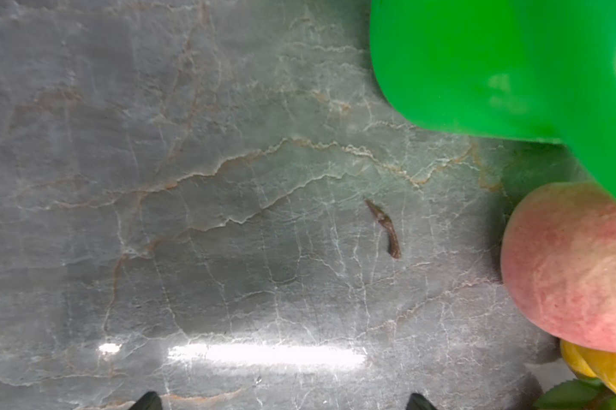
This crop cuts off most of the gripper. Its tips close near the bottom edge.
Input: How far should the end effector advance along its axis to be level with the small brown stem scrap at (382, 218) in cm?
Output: About 6.5 centimeters along the axis.
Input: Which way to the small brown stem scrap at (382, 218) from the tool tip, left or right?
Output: Right!
